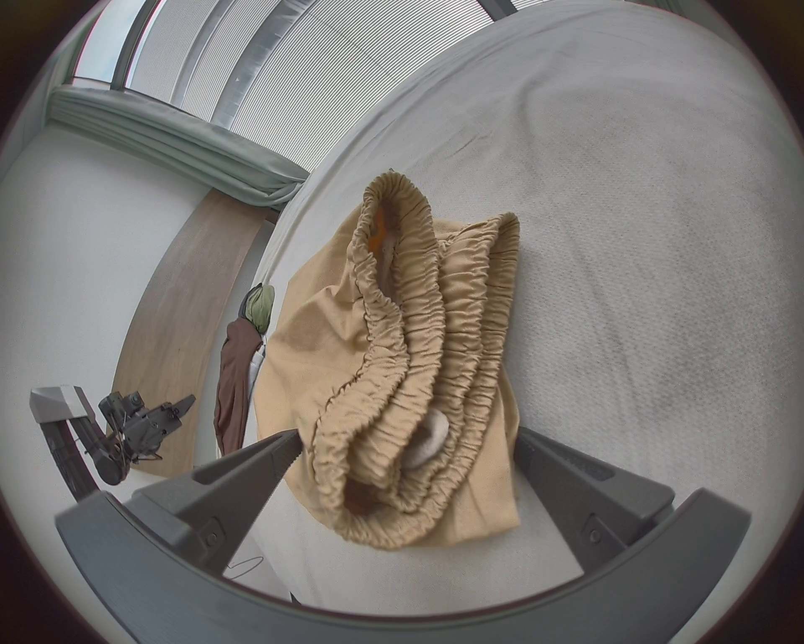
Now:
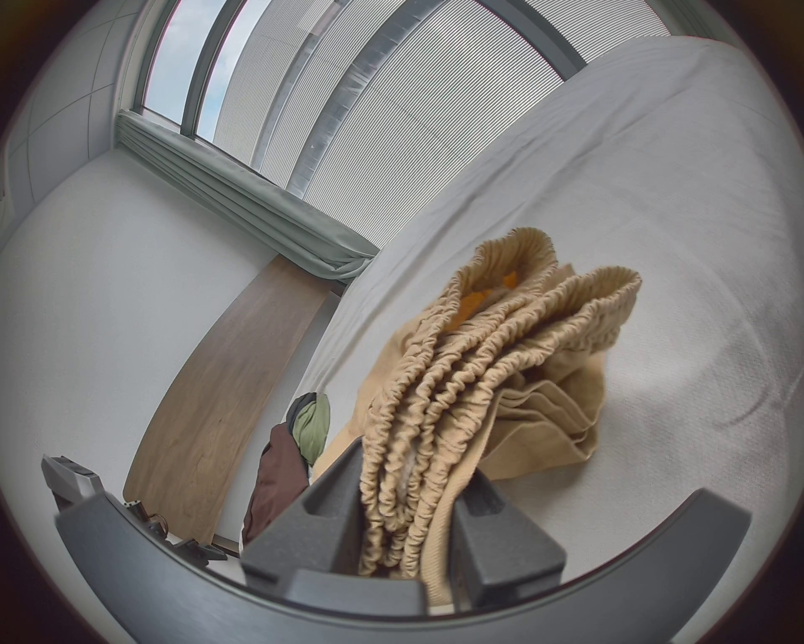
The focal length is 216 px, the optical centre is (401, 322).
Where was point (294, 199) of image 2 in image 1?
[224, 132]
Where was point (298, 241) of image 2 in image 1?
[231, 172]
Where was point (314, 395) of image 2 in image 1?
[260, 285]
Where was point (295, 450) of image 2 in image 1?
[248, 325]
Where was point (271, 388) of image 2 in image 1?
[221, 311]
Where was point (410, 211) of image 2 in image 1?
[339, 134]
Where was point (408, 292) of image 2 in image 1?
[328, 185]
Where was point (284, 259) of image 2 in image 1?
[218, 192]
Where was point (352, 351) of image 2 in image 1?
[288, 243]
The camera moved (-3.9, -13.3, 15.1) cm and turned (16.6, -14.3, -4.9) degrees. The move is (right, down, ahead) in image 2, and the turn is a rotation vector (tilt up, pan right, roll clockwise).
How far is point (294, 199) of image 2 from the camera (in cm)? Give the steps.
Match in image 1: (224, 132)
Lens distortion: too large to triangulate
Depth by eye ~ 99.9 cm
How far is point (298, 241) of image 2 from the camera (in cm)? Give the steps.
Match in image 1: (231, 172)
Lens distortion: too large to triangulate
Depth by eye ~ 108.3 cm
